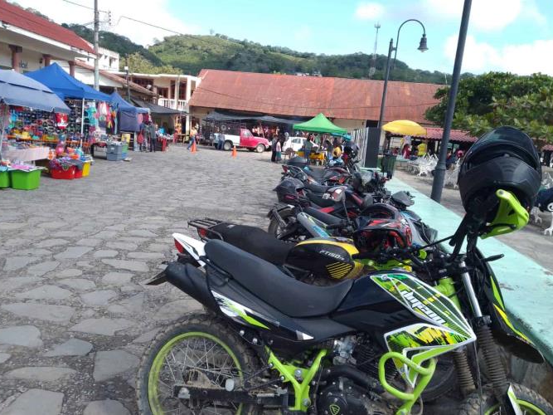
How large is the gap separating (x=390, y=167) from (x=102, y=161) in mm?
10794

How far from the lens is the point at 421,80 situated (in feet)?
172

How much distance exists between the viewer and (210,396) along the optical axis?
7.38ft

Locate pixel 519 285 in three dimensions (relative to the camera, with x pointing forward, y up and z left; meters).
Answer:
(3.32, -0.60, -1.86)

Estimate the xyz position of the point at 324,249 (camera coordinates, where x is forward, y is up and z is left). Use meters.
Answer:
(3.26, -0.32, -0.36)

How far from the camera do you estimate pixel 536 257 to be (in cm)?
708

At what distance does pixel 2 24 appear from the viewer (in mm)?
11971

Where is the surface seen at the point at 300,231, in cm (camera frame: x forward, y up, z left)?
(470, -27, -26)

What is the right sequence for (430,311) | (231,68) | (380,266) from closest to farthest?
(430,311) → (380,266) → (231,68)

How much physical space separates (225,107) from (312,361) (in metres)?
33.6

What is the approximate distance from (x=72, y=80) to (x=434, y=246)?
555 inches

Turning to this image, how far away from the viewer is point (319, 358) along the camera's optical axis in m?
2.13

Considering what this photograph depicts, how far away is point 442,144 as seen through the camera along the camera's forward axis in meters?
7.65

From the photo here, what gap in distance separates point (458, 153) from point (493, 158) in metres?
27.7

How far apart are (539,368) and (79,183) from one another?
10300 millimetres

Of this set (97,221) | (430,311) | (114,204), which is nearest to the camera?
(430,311)

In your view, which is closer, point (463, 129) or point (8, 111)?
point (8, 111)

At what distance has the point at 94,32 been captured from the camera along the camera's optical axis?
810 inches

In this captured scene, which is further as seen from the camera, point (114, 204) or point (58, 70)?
point (58, 70)

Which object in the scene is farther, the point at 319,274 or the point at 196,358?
the point at 319,274

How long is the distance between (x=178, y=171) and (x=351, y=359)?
534 inches

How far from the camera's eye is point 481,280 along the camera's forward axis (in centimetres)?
208

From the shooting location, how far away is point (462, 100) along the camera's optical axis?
2807 cm
